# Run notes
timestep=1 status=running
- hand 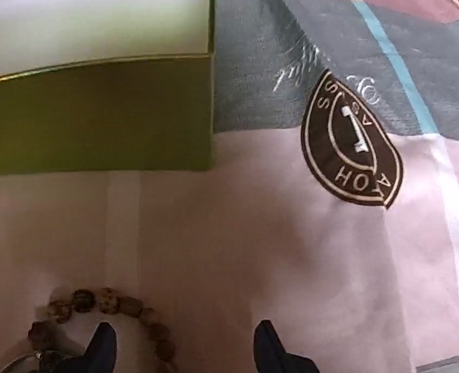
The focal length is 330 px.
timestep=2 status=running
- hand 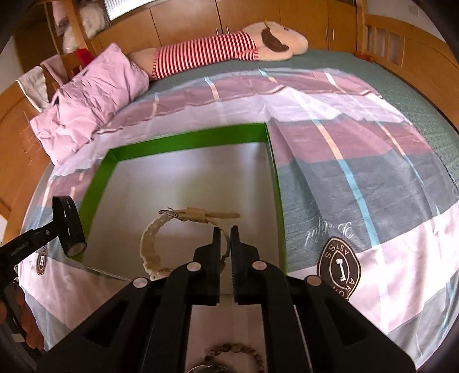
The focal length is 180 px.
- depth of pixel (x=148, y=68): 65.1 centimeters
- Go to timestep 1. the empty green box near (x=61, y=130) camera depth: 12.5 centimeters
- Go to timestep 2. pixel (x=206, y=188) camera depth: 26.1 centimeters
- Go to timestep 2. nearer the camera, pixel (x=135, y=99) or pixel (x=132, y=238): pixel (x=132, y=238)
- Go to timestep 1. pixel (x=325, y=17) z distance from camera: 23.4 centimeters
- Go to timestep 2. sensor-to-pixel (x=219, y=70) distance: 63.2 centimeters
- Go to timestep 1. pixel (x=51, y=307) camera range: 12.1 centimeters
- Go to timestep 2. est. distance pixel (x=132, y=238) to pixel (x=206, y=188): 13.7 centimeters
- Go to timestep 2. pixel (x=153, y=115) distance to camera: 45.6 centimeters
